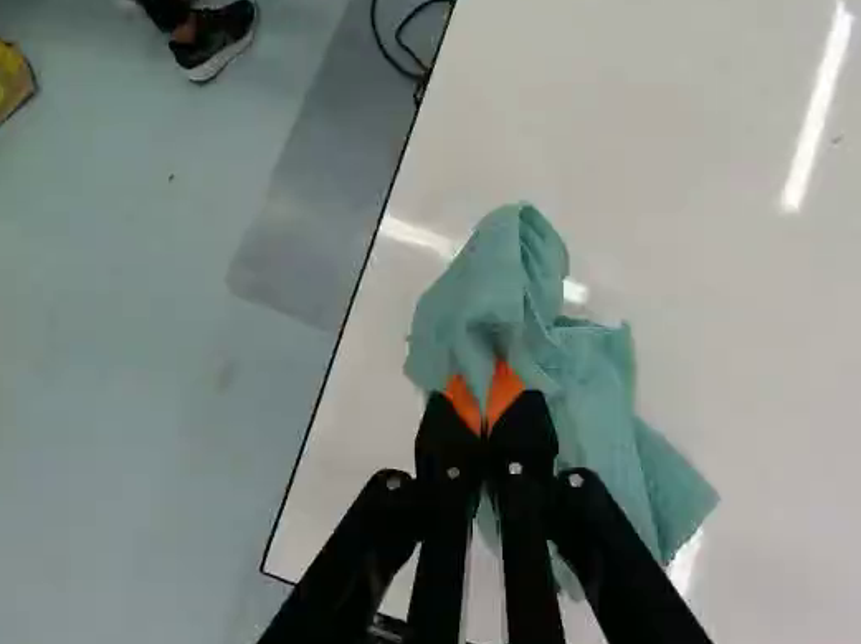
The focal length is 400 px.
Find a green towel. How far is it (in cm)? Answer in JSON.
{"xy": [493, 304], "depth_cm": 18.8}
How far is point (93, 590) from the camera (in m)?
0.993
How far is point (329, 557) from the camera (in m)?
0.101
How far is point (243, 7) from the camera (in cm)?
106.3
